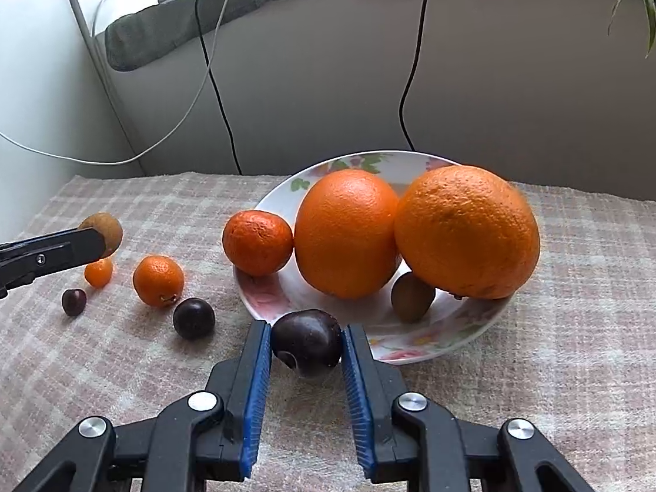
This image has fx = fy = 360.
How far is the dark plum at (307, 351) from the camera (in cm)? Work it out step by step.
Physical size: about 2.1 cm
Edges: (301, 311), (311, 374)
Size in pixels = sqrt((311 - 301)^2 + (374 - 311)^2) = 64 px
Depth = focal length * physical size / size in pixels = 360 * 2.1 / 64 = 11.8 cm
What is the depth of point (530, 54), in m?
0.285
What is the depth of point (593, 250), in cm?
19.8
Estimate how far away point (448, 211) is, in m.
0.136
